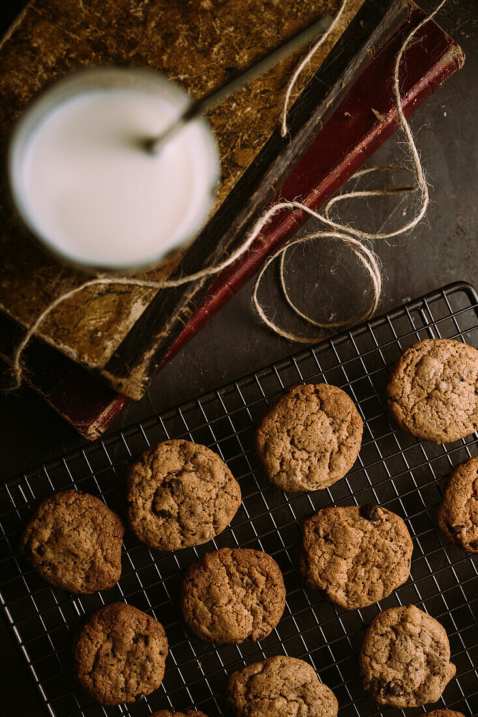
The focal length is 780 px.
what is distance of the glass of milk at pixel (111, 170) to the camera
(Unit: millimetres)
271 millimetres
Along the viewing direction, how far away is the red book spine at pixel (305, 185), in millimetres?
430 millimetres
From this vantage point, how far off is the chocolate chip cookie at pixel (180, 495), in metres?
0.438 metres
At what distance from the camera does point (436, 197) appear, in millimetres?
501 millimetres
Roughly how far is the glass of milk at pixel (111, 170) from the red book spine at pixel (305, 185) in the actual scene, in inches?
7.1 inches
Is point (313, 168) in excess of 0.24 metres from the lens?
Yes
